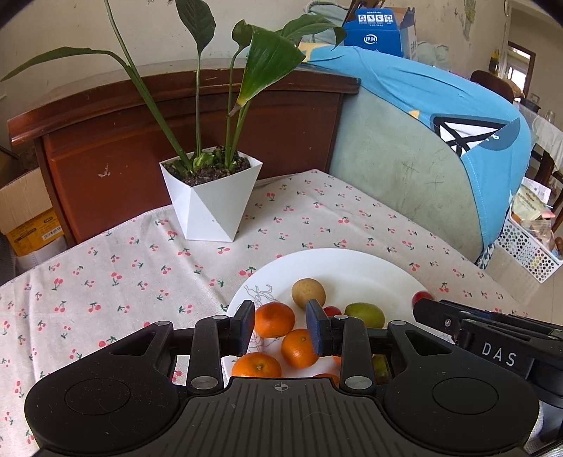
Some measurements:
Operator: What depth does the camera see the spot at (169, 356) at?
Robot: About 3 in
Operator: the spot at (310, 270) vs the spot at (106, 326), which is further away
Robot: The spot at (310, 270)
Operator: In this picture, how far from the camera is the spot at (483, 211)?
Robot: About 12 in
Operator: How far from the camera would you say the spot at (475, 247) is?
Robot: About 13 in
